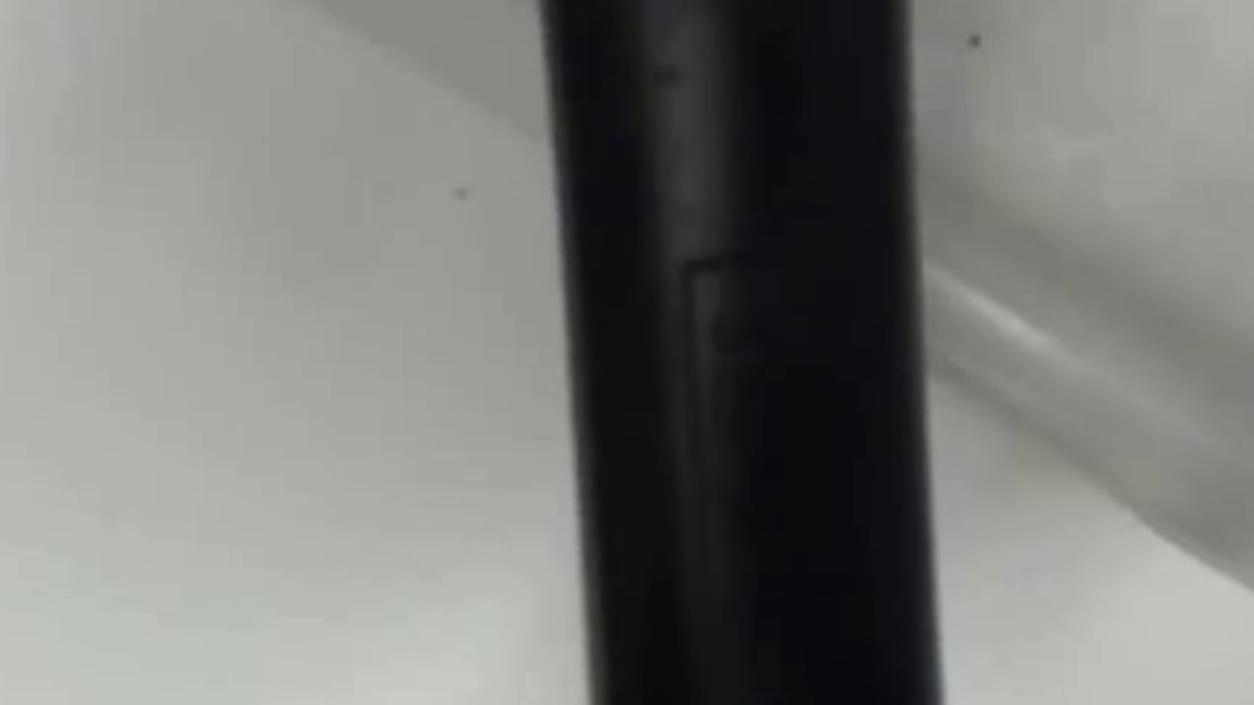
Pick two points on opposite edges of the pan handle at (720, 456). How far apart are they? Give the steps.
Physical size ≈ 2.5 cm
Opposite edges: (575, 465), (926, 444)
Apparent size = √((926 − 575)² + (465 − 444)²) = 352 px
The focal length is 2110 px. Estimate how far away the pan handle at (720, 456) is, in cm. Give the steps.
Depth = focal length × physical size / apparent size = 2110 × 2.5 / 352 = 15.0 cm
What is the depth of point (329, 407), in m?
0.239
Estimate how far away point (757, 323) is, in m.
0.147
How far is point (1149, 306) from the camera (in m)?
0.214
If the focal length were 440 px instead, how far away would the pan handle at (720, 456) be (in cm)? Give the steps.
Depth = focal length × physical size / apparent size = 440 × 2.5 / 352 = 3.1 cm
